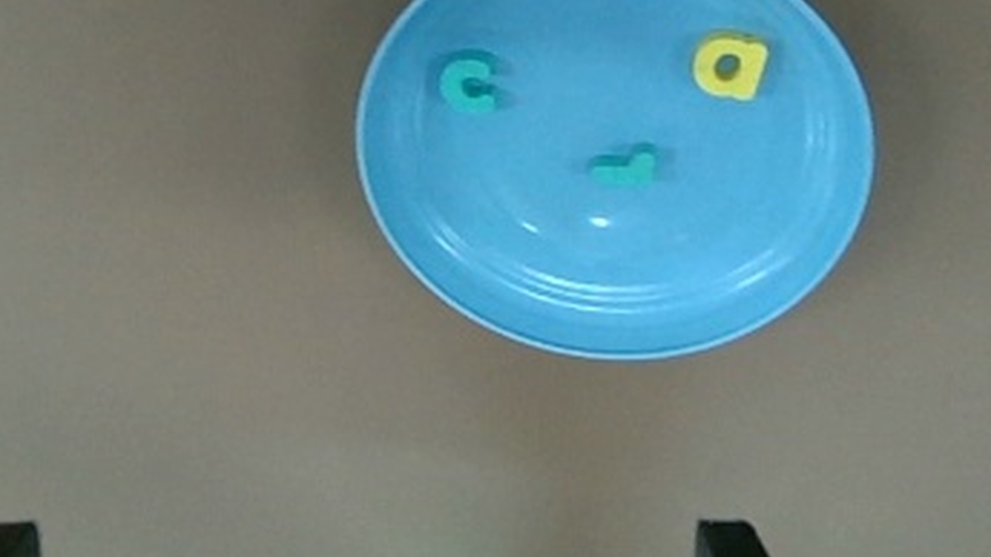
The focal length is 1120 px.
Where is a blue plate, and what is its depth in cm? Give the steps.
Pixel: (584, 170)
Opposite edges: (357, 142), (871, 142)
Apparent size = 871 - 357 = 514 px
True size: about 19.5 cm
Distance from the camera = focal length * true size / apparent size = 1120 * 19.5 / 514 = 42.5 cm
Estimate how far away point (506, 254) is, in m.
0.481
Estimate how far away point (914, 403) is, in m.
0.498
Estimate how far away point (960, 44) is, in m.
0.407
